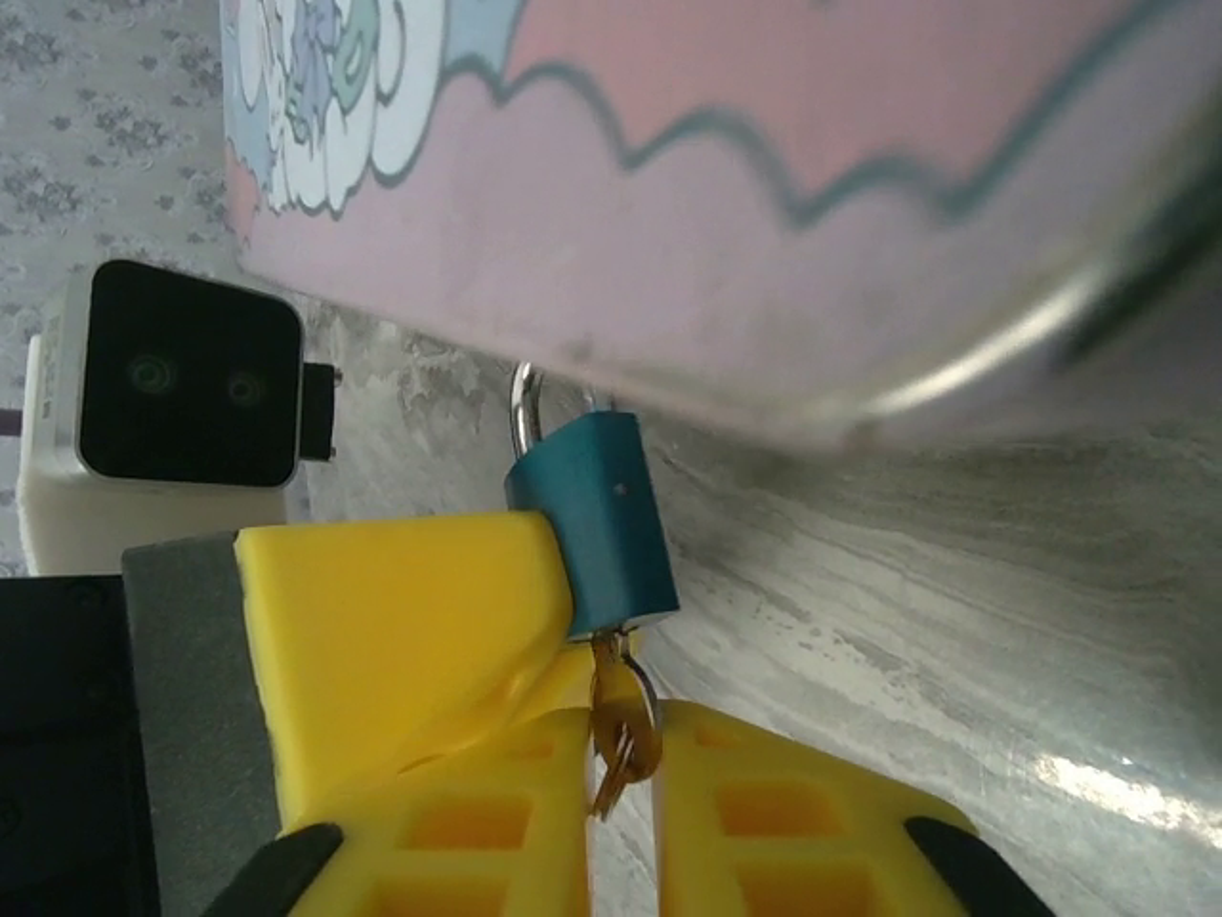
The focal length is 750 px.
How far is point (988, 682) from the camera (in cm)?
10.7
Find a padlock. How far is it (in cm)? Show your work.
Location: (583, 472)
Opposite edges: (519, 509), (649, 479)
Apparent size = √((649 − 519)² + (509 − 479)²) = 133 px
Real size ≈ 1.7 cm
Distance from the camera = focal length × real size / apparent size = 750 × 1.7 / 133 = 9.6 cm
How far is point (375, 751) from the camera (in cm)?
7.8
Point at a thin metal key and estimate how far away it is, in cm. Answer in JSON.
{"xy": [625, 726], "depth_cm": 8.6}
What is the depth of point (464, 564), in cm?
8.8
